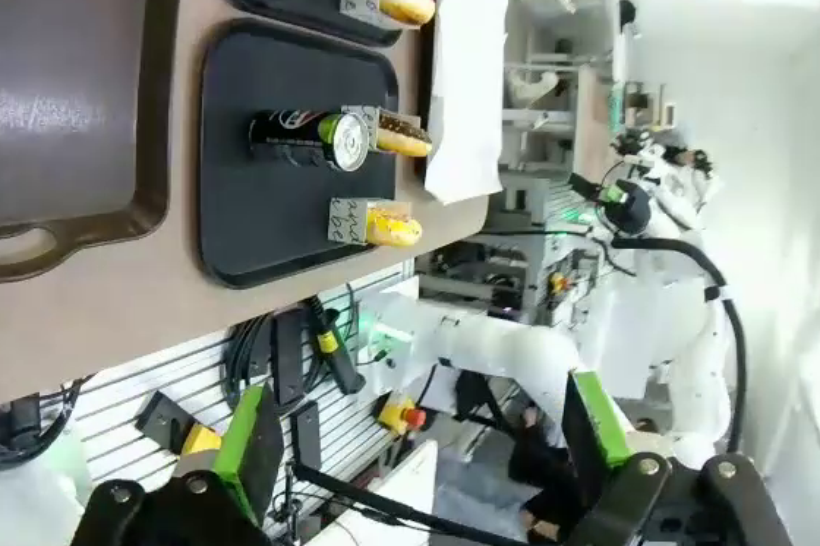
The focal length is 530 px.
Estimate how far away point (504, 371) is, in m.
0.94
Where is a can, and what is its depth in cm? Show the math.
Location: (315, 139)
Opposite edges: (307, 164), (310, 111)
Span in pixels = √((310 − 307)² + (164 − 111)²) = 53 px
Real span ≈ 4.7 cm
Distance = focal length × real span / span in pixels = 530 × 4.7 / 53 = 47.0 cm
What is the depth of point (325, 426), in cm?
94.8
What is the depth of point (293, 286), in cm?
59.1
